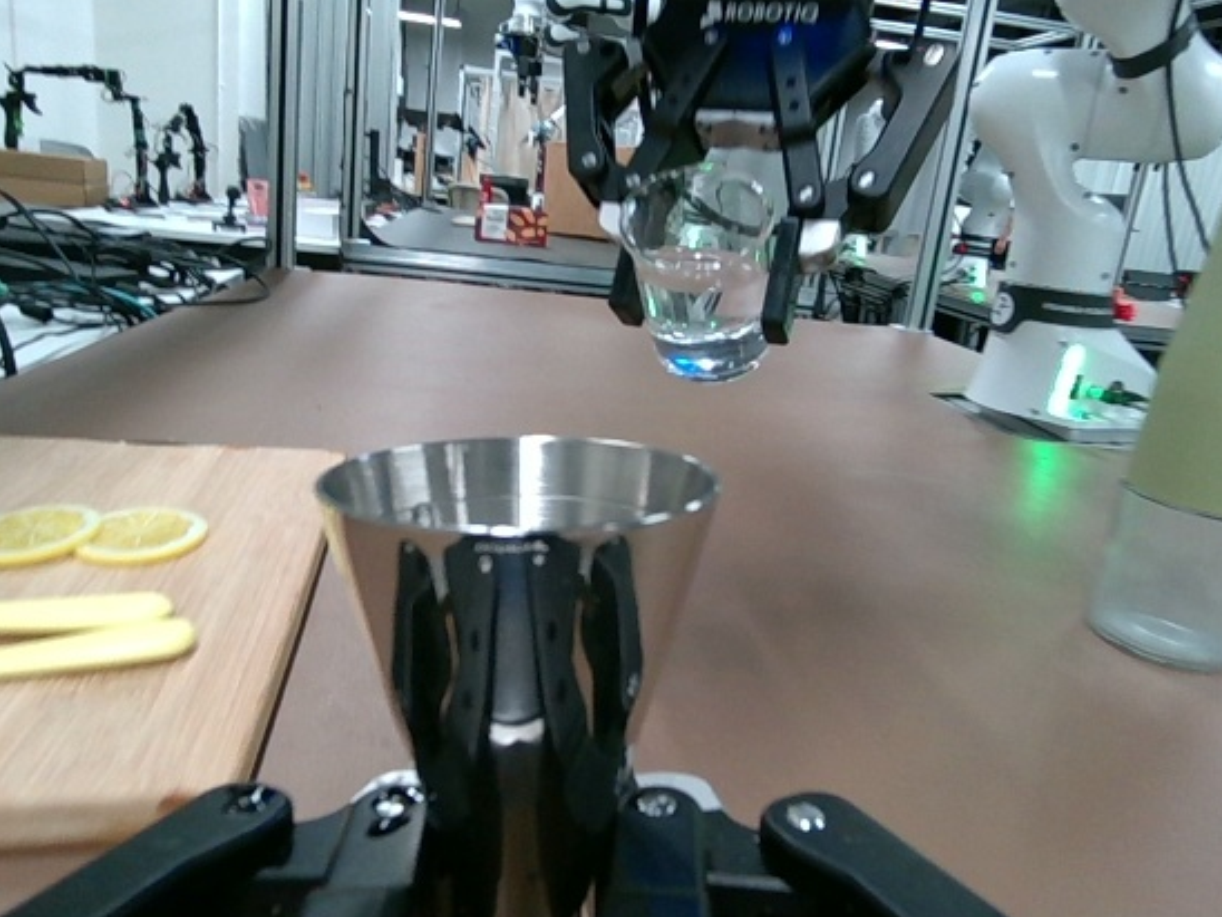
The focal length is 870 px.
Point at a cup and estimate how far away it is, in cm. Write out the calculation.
Location: (708, 291)
Edges: (699, 168), (699, 380)
Apparent span = 380 − 168 = 212 px
Real span ≈ 7.9 cm
Distance = focal length × real span ÷ apparent span = 870 × 7.9 ÷ 212 = 32.4 cm
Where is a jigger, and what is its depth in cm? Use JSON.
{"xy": [518, 541], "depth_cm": 9.0}
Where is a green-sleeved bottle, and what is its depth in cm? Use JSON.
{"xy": [1220, 427], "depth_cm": 40.9}
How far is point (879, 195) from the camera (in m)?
0.303
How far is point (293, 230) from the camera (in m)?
1.462
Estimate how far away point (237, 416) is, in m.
0.659
